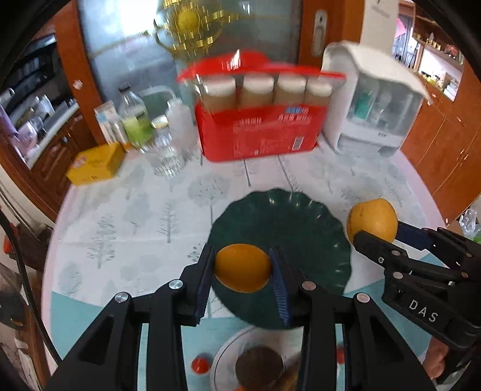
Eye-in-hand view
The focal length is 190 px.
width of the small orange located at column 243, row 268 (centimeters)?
Approximately 3.4 centimeters
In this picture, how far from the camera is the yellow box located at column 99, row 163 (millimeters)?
Approximately 377 millimeters
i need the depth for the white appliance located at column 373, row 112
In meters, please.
Approximately 0.327 meters
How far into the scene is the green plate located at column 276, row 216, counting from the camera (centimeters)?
Approximately 32.7 centimeters
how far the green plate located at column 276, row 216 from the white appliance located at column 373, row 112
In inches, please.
Approximately 14.4 inches
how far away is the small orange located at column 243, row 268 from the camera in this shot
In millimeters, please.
Approximately 99 millimeters
